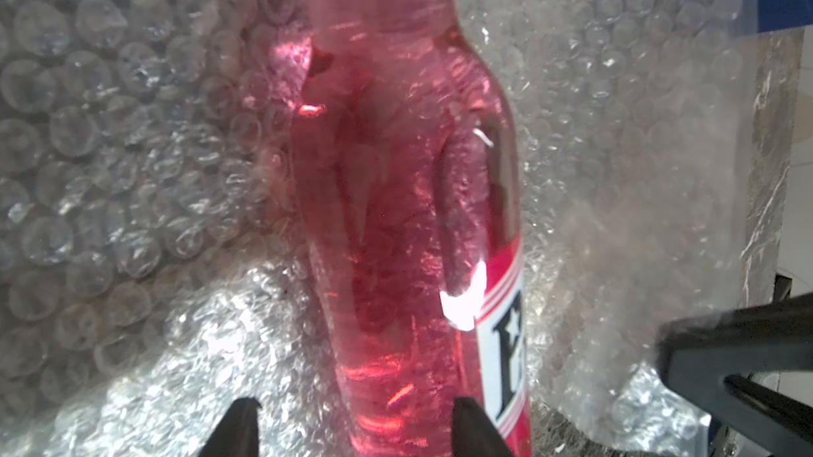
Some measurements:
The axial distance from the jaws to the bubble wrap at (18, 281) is 1.0 centimeters.
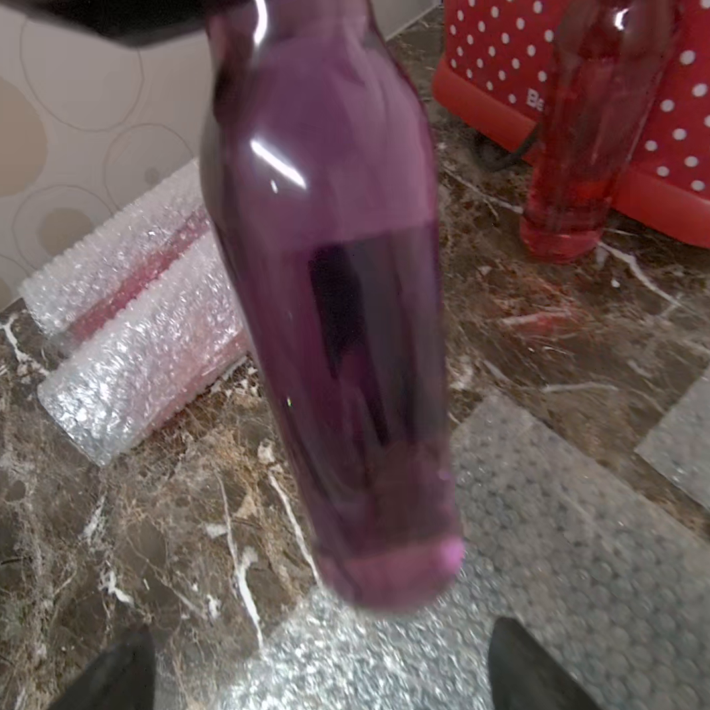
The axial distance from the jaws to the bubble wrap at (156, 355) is 20.3 centimeters.
